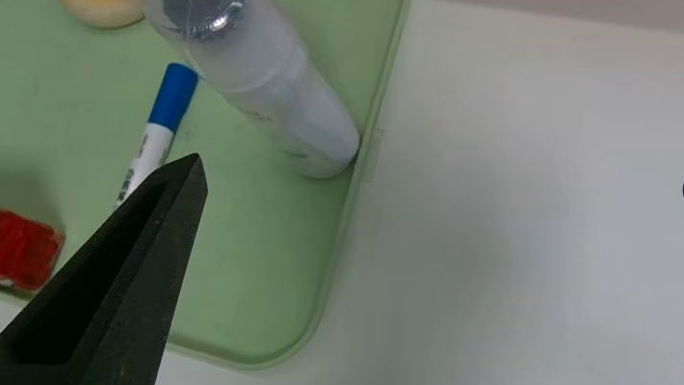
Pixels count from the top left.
closest to cam between the spot at (573, 9) and the spot at (25, 366)?
Options: the spot at (25, 366) | the spot at (573, 9)
the spot at (25, 366)
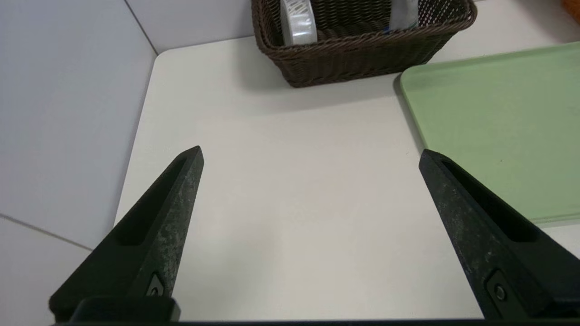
closest to cam between the spot at (239, 115) and the spot at (341, 270)?
Options: the spot at (239, 115) | the spot at (341, 270)
the spot at (341, 270)
